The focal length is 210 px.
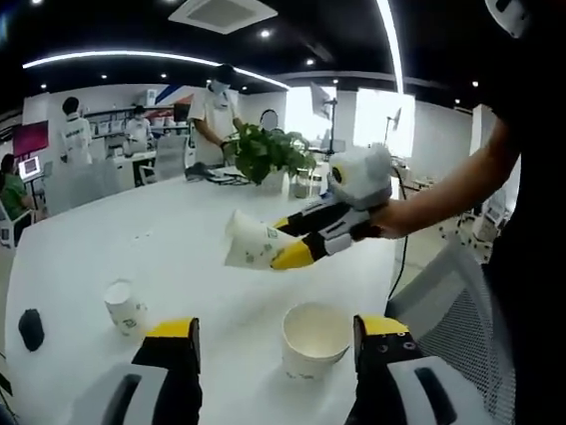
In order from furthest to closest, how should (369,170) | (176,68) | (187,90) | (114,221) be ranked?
(187,90)
(176,68)
(114,221)
(369,170)

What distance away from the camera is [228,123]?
1609 millimetres

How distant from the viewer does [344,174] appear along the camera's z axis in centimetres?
25.0

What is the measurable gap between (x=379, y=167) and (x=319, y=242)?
4.53 inches

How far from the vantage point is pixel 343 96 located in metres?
5.172

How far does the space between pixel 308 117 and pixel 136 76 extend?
480.4 cm

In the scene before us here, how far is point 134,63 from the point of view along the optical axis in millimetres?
2904

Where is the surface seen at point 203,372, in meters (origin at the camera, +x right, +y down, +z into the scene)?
(-0.101, 0.206, 0.200)

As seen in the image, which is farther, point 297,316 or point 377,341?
point 297,316

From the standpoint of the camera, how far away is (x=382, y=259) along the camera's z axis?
49.0 centimetres

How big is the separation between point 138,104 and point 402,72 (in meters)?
6.407

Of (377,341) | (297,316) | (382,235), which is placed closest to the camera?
(377,341)

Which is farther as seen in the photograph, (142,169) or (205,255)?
(142,169)

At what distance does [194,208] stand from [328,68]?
5.398 m

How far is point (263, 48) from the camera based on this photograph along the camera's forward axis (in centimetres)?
363.7

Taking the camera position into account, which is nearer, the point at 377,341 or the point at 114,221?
the point at 377,341

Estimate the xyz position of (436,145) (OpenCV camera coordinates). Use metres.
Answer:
(3.945, -1.735, 4.152)

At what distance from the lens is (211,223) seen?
0.616 meters

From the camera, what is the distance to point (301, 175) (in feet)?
2.952

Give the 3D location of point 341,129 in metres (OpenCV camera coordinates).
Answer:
(1.651, -2.311, 5.418)

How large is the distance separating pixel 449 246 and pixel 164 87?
649.7 cm

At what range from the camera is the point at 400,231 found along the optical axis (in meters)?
0.270

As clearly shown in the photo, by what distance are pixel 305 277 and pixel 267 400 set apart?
0.264 meters
